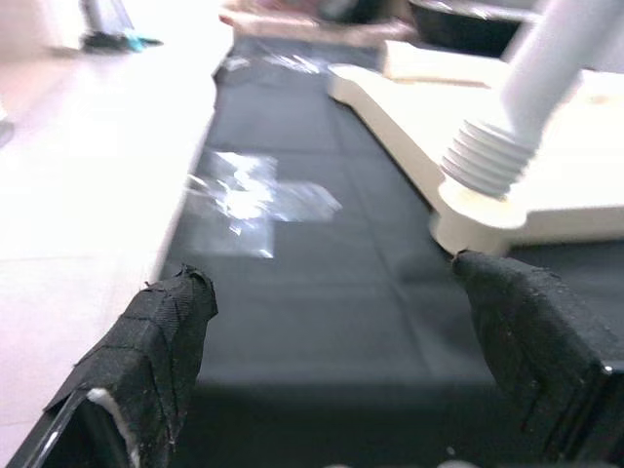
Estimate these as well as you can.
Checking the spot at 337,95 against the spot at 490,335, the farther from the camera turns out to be the spot at 337,95.
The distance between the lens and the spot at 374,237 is 28.6 cm.
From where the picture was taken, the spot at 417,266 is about 26.3 cm away.
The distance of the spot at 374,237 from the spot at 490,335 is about 19.8 cm.
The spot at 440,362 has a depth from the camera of 20.3 cm.
